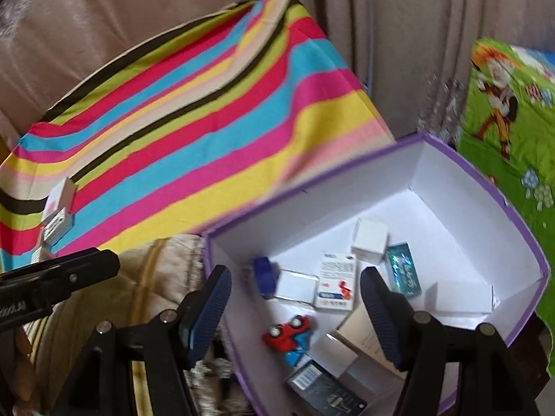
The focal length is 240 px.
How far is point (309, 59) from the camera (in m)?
0.273
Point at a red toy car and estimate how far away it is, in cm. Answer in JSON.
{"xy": [289, 331], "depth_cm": 23.3}
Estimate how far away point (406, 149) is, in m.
0.272
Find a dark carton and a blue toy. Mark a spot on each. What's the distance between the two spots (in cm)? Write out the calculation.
Dark carton: pixel (326, 394), depth ≈ 18.3 cm
Blue toy: pixel (264, 275), depth ≈ 27.9 cm
Offset across the image ≈ 12.5 cm
Depth offset = 27.9 - 18.3 = 9.6 cm
Distance = √(offset across the image² + depth offset²) = √(12.5² + 9.6²) = 15.8 cm
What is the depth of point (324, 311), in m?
0.263
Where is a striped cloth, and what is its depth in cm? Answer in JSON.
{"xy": [199, 126], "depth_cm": 35.1}
